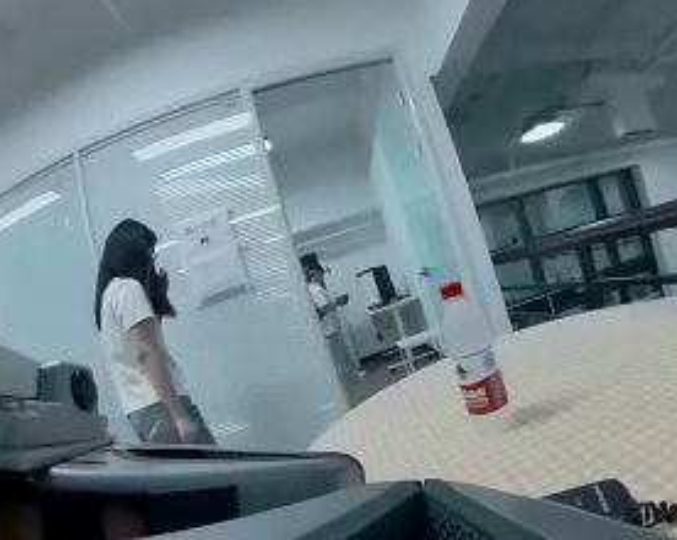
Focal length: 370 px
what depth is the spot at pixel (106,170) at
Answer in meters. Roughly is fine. 2.09 m
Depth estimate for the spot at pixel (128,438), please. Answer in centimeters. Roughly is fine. 198 cm
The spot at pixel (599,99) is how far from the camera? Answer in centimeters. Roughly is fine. 360 cm
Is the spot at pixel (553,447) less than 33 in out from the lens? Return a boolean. True
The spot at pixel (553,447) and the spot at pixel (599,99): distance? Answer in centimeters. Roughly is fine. 492 cm
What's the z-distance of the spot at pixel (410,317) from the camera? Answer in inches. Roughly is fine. 164 in
